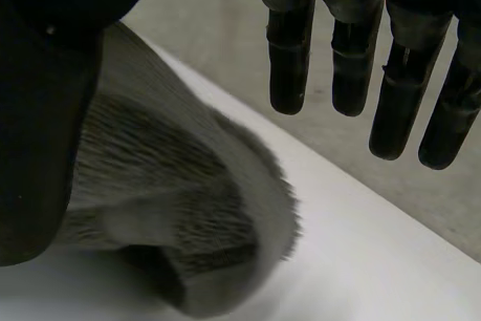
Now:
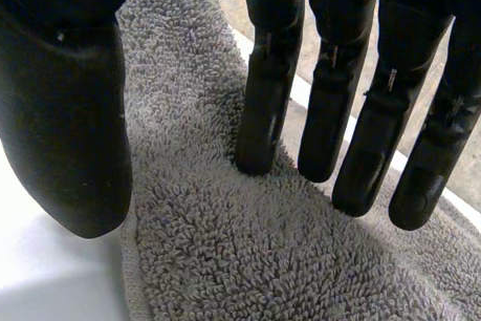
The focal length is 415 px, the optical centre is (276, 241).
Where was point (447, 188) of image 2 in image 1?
[242, 101]
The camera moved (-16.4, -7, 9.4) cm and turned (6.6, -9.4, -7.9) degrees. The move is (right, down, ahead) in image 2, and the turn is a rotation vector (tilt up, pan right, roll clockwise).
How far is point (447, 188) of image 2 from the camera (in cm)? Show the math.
Match in image 1: (242, 101)
Lens distortion: small
Corrected for the turn = (242, 101) rotated by (-6.6, 9.4, 7.9) degrees = (326, 153)
Shift in x = 326 − 447 = -121 px
Pixels from centre = 326 − 276 = 50 px
Depth = (focal length × move right − pixels from centre × move ahead) ÷ shift = (415 × (-16.4) − 50 × 9.4) ÷ (-121) = (-6806 − 470) ÷ (-121) = -7276 ÷ (-121) = 60.1 cm
